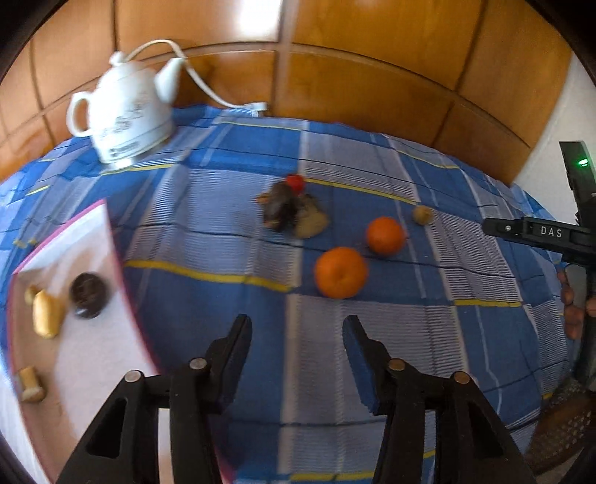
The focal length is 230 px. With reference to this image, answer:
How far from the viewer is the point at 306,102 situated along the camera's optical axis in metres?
0.390

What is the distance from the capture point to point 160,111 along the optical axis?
256mm

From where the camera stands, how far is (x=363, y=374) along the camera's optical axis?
7.5 cm

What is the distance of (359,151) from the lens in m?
0.346

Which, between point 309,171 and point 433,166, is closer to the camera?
point 309,171

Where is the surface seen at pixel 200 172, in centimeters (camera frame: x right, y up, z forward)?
(-12.3, 11.1, 26.1)

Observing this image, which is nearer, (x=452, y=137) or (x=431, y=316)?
(x=431, y=316)

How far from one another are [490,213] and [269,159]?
1.332 feet

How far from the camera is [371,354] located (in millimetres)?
80

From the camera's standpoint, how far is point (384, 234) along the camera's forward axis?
206mm

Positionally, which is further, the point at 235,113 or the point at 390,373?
the point at 235,113

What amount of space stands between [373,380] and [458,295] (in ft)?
0.695

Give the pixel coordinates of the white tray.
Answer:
(89, 357)

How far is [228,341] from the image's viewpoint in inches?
3.60

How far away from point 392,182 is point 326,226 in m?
0.154

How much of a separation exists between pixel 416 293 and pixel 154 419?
0.755ft

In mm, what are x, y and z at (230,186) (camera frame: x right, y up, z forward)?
(-78, 86, 253)

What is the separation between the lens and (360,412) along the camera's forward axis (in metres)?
0.136
